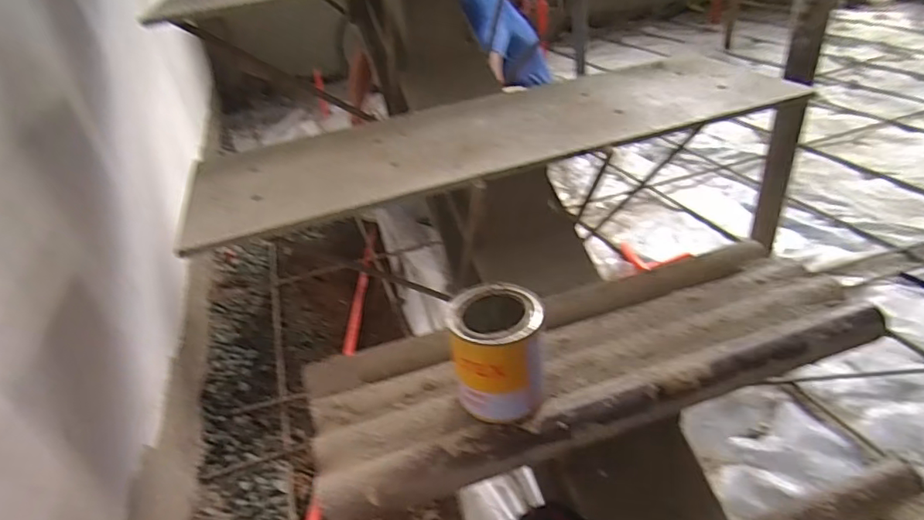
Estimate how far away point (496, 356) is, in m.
0.460
